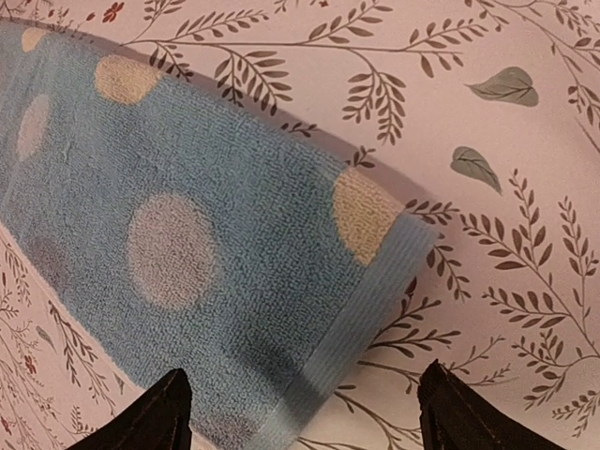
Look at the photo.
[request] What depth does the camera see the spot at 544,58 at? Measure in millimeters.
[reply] About 98 millimeters from the camera.
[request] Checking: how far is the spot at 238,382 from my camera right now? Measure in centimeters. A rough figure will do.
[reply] About 11 centimeters.
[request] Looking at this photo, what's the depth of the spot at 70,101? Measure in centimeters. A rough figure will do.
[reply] It's roughly 13 centimeters from the lens.
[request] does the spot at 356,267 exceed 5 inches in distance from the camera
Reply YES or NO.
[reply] NO.
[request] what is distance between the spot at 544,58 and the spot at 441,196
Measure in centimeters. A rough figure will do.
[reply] About 8 centimeters, straight-line.
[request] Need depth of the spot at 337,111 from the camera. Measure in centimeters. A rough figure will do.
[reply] Close to 11 centimeters.
